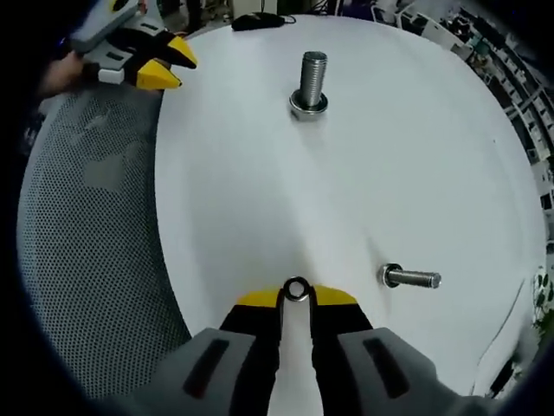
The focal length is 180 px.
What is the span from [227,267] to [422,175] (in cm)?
21.1

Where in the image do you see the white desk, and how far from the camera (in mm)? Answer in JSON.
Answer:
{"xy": [415, 156], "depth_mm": 163}

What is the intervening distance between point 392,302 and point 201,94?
1.025 ft

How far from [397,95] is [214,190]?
263mm

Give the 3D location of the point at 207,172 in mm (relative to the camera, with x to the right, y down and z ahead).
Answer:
(-75, -31, 153)

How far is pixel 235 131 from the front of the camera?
0.165 metres

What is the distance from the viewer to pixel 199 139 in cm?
16.3

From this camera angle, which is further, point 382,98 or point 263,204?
point 382,98

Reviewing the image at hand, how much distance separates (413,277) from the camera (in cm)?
9.5

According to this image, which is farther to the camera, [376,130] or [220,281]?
[376,130]

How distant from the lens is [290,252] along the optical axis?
13.7 cm

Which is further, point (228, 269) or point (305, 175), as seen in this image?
point (305, 175)

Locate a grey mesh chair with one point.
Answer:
(95, 243)

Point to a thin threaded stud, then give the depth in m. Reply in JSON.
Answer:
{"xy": [411, 278], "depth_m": 0.097}

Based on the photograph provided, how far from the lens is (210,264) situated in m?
0.133

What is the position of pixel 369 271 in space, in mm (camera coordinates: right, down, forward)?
(65, 53, 133)

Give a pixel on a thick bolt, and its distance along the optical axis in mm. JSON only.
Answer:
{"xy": [310, 83], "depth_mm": 128}

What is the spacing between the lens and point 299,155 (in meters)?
0.158

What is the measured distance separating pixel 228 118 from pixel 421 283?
222mm

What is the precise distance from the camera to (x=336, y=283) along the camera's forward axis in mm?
131

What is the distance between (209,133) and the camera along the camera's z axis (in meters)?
0.165
